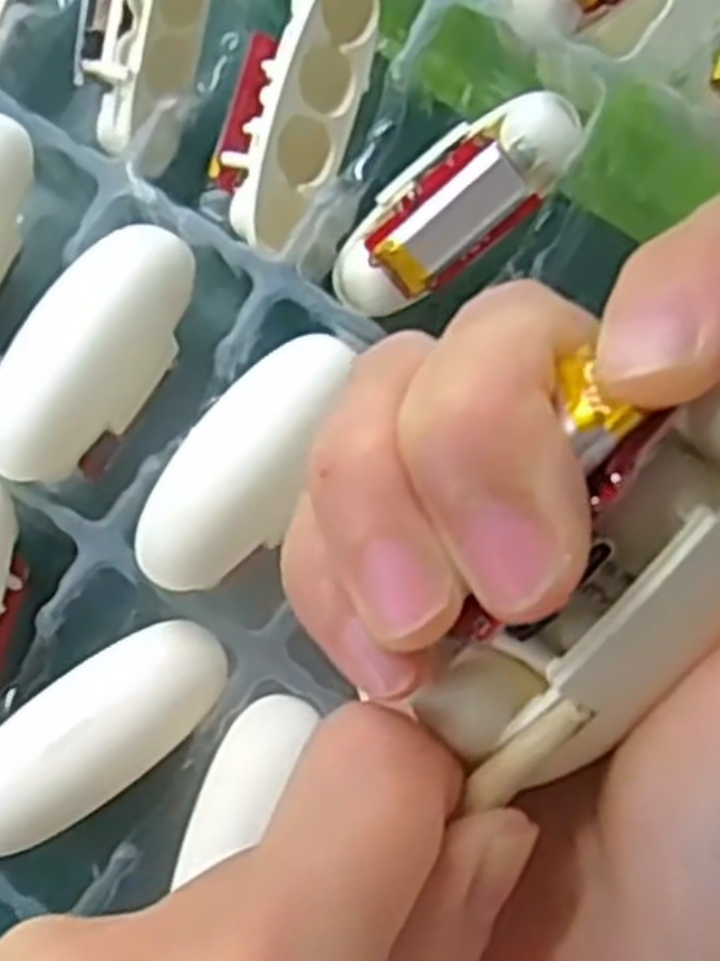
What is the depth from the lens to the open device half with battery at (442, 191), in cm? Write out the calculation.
Edge pixels: (338, 298), (571, 106)
Actual size across the view ~ 6.7 cm
Size in the image = sqrt((571 - 338)**2 + (298 - 106)**2) = 302 px
Focal length ~ 1090 px
Depth = focal length * actual size / size in the image = 1090 * 6.7 / 302 = 24.2 cm
